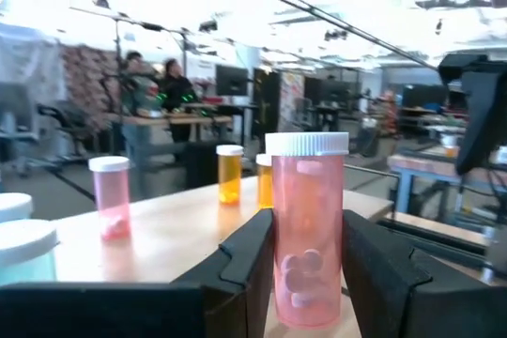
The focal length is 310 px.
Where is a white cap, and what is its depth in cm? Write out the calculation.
Location: (284, 144)
Edge pixels: (266, 144), (347, 144)
Size in pixels = 347 - 266 = 81 px
Physical size ≈ 2.6 cm
Depth = focal length × physical size / size in pixels = 310 × 2.6 / 81 = 10.0 cm
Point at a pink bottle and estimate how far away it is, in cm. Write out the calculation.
Location: (109, 167)
Edge pixels: (107, 156), (120, 237)
Size in pixels = √((120 - 107)² + (237 - 156)²) = 82 px
Physical size ≈ 6.5 cm
Depth = focal length × physical size / size in pixels = 310 × 6.5 / 82 = 24.6 cm
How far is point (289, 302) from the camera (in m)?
0.099
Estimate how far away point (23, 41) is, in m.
2.910
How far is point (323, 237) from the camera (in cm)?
9.6
